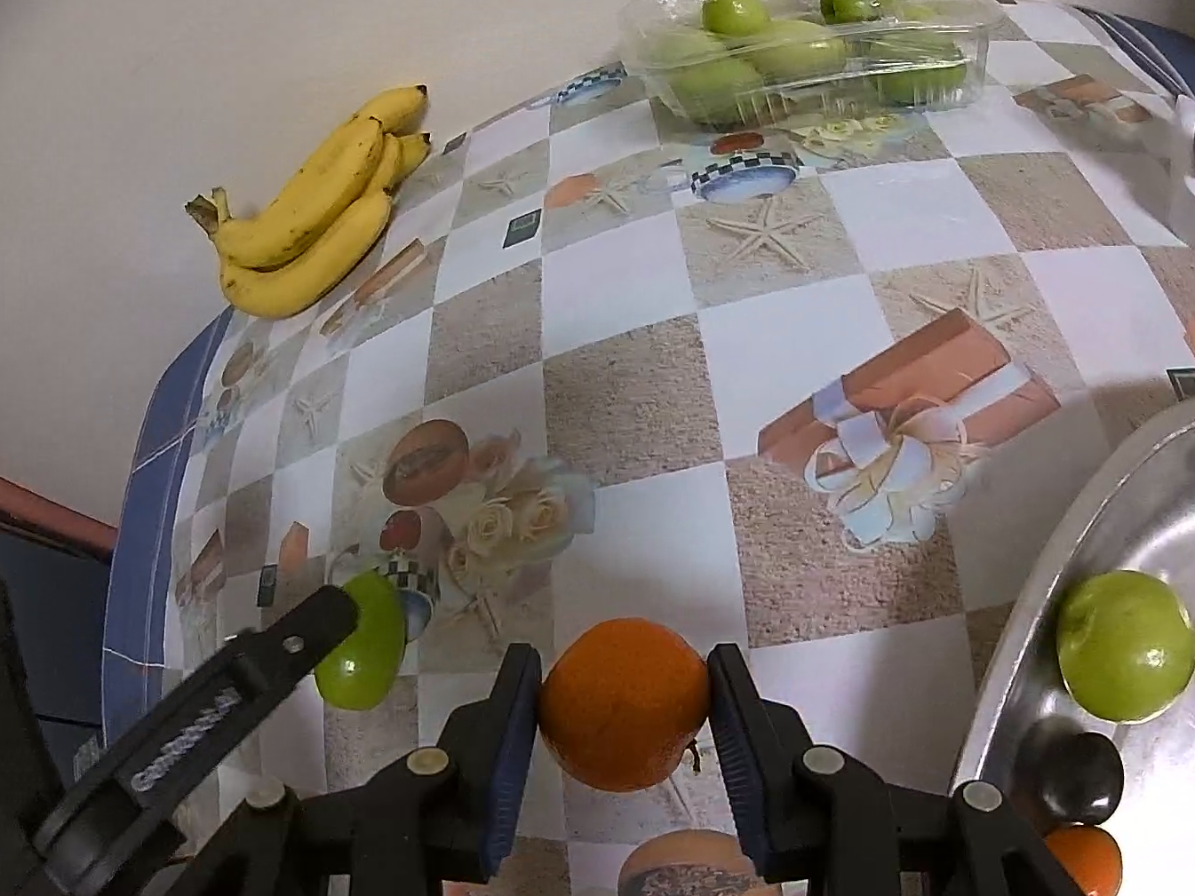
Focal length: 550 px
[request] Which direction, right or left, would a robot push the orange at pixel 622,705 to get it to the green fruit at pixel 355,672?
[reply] Left
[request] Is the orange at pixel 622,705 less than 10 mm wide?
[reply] No
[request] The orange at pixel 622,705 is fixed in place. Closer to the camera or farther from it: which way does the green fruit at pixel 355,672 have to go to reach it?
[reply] Closer
